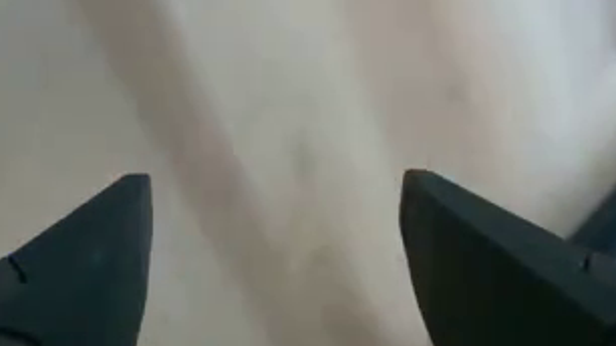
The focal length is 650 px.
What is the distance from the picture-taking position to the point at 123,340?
0.285 feet

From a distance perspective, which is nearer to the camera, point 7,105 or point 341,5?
point 7,105

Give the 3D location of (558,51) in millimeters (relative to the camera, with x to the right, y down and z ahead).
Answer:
(93, -46, 253)

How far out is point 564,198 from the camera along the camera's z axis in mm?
277

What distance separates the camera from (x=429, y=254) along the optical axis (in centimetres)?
9.9

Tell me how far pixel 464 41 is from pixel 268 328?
0.111 m

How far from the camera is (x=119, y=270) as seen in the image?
0.268 ft

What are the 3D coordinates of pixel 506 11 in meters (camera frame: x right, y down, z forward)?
(0.068, -0.056, 0.229)

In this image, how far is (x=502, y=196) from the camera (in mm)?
250

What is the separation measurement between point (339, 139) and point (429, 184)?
0.091m

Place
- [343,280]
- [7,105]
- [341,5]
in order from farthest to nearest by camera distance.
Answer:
[343,280]
[341,5]
[7,105]

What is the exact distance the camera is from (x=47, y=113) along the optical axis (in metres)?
0.137

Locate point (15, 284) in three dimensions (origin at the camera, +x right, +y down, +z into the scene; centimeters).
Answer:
(-3.0, 1.2, 6.5)

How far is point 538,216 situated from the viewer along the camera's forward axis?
268mm

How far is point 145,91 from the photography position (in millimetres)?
151

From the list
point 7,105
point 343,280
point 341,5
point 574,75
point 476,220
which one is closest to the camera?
point 476,220

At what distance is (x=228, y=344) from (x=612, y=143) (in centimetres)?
19.4

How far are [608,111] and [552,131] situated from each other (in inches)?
1.54

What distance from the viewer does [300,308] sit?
0.648 ft

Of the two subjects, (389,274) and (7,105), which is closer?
(7,105)

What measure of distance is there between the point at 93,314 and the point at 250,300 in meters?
0.114

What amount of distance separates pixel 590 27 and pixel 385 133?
0.373ft

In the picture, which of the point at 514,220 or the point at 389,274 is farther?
the point at 389,274
